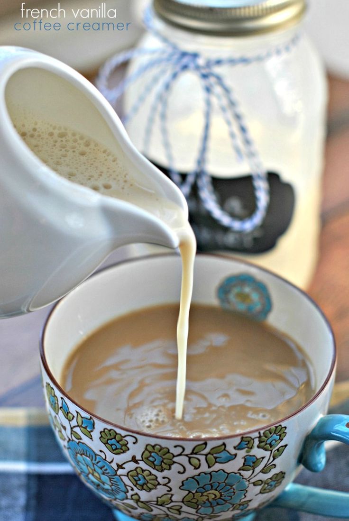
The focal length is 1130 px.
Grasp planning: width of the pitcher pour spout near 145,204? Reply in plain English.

Looks like 0.028m.

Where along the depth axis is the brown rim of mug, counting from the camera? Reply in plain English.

I'd say 0.392m.

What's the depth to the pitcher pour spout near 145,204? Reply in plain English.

About 0.401m.

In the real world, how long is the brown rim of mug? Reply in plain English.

Somewhere around 0.108m.

